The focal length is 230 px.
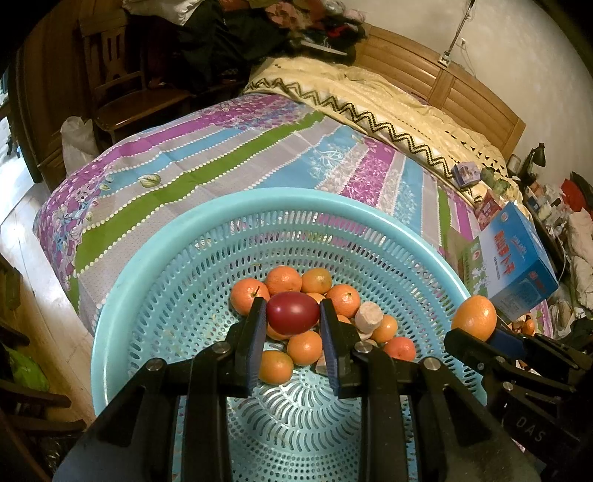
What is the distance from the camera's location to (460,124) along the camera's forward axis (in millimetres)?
1158

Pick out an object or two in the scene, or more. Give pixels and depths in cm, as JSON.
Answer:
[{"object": "cream blanket", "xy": [389, 99], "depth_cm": 83.9}, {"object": "bed", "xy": [222, 156], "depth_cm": 39.7}, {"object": "blue basket", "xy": [148, 259], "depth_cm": 13.8}]

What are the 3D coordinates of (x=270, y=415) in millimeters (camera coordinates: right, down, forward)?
(-26, 164, 178)

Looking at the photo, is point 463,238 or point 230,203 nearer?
point 230,203

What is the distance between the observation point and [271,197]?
0.221m

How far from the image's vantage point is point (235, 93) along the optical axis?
1.002 meters

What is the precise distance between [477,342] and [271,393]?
7.41 inches

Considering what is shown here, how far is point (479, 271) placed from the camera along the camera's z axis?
0.951 ft

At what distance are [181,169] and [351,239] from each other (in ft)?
1.004

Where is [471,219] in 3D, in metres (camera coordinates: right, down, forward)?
(0.553, -0.088, 0.562)

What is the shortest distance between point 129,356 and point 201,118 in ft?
1.949

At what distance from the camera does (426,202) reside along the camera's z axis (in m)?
0.510

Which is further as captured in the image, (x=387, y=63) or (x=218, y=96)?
(x=387, y=63)

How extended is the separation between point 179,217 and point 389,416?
18.7 cm

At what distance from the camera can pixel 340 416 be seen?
191 millimetres

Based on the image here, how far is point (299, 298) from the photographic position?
0.117 metres

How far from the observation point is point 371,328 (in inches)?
9.20

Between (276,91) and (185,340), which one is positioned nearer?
(185,340)
